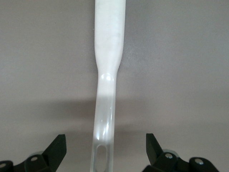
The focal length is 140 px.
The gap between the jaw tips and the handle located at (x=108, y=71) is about 8 centimeters.
